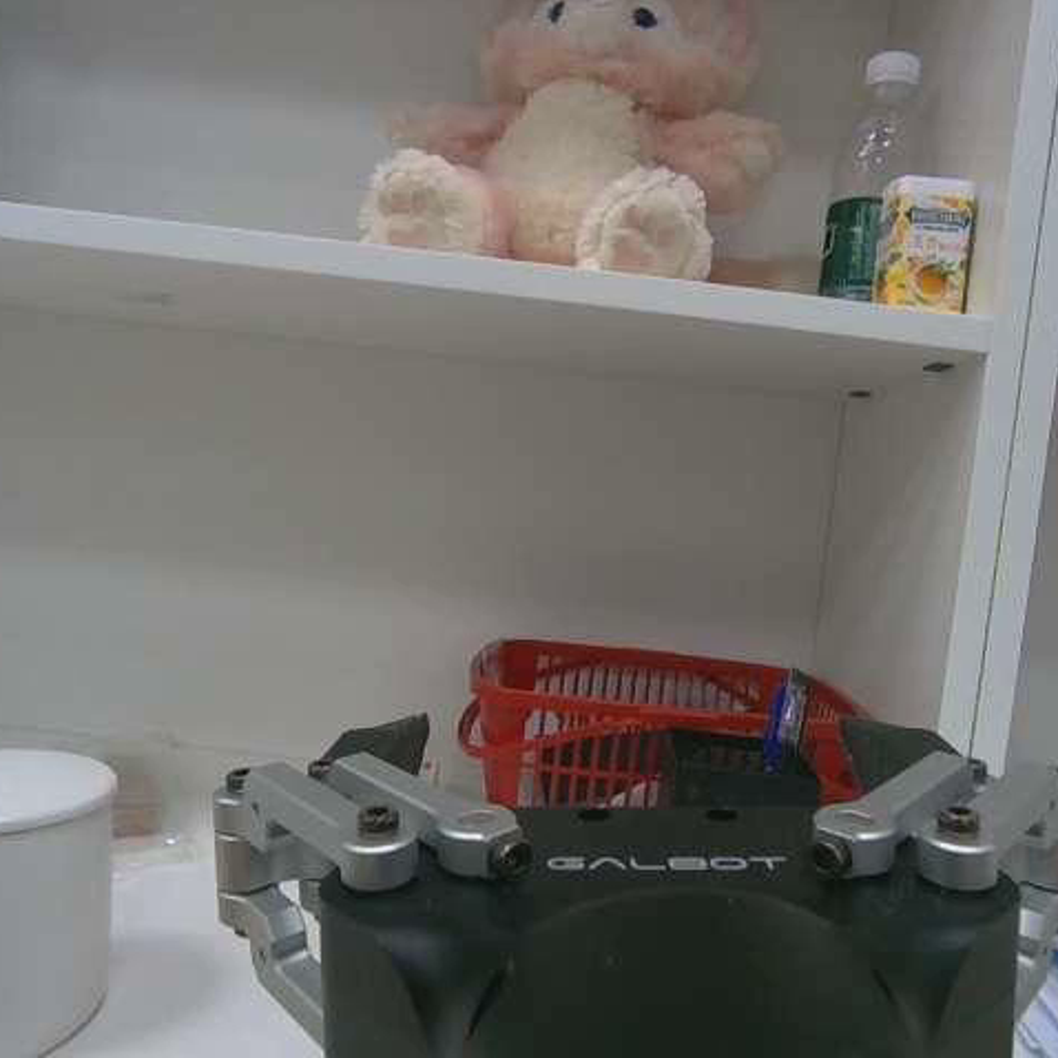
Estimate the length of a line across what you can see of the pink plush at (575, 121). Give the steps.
True size ≈ 22.3 cm
Opposite edges: (436, 106), (779, 144)
Apparent size = √((779 - 436)² + (144 - 106)²) = 345 px
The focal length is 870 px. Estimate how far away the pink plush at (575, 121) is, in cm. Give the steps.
Distance = focal length × true size / apparent size = 870 × 22.3 / 345 = 56.2 cm
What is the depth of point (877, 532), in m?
0.573
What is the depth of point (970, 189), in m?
0.466
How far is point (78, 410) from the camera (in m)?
0.662
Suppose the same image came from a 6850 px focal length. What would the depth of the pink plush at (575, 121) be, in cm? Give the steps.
Distance = focal length × true size / apparent size = 6850 × 22.3 / 345 = 442.8 cm
